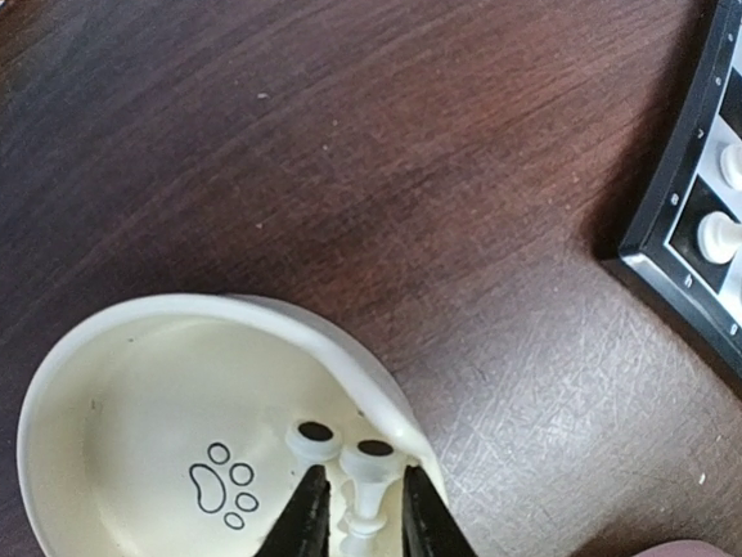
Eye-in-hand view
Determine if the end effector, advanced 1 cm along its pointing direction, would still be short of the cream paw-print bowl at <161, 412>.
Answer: Yes.
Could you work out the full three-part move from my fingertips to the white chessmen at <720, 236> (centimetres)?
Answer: 11.9 cm right, then 4.8 cm up, then 4.3 cm forward.
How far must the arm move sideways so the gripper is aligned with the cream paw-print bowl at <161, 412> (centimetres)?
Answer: 6.5 cm left.
